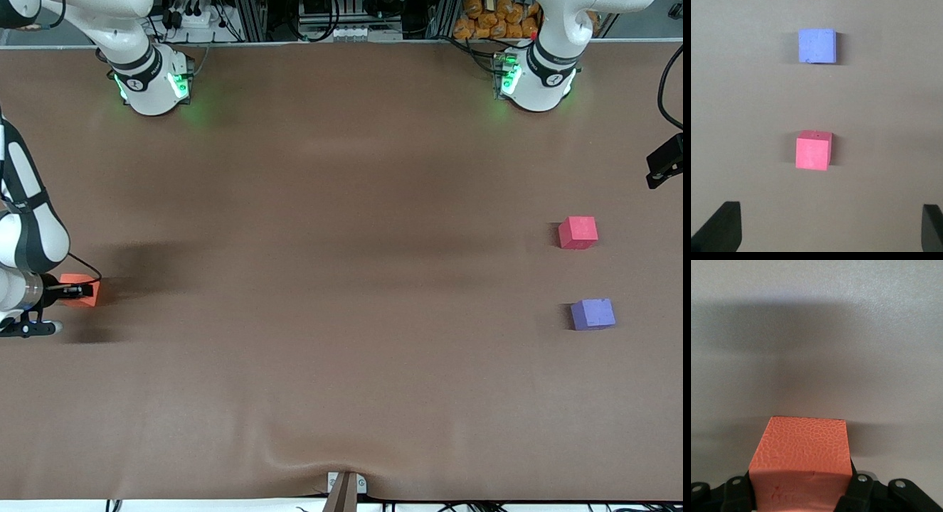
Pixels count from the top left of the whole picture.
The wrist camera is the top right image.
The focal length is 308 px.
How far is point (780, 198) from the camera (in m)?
0.66
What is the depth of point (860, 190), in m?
0.65
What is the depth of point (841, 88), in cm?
61.3
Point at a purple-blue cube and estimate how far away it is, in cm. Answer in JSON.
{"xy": [817, 46], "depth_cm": 54.4}
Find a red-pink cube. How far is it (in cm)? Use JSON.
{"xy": [813, 151], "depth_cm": 57.7}
